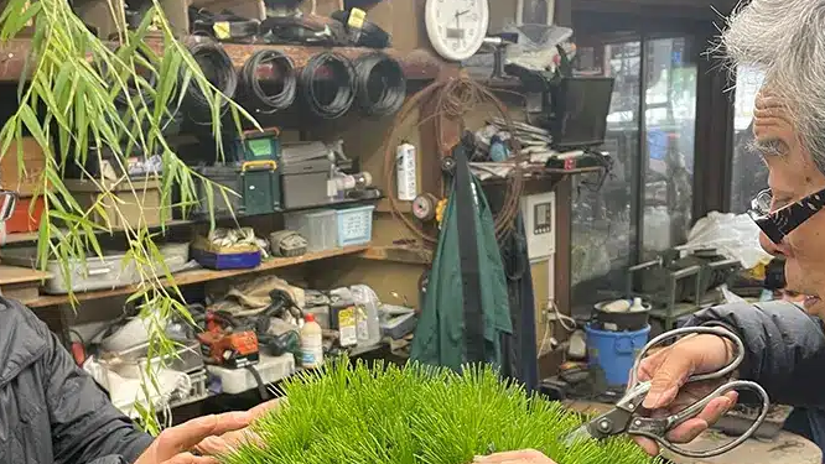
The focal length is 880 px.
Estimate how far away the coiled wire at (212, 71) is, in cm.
297.9
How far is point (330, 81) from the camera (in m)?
3.494
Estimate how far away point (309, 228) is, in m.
3.979
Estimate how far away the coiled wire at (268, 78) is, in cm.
322.9
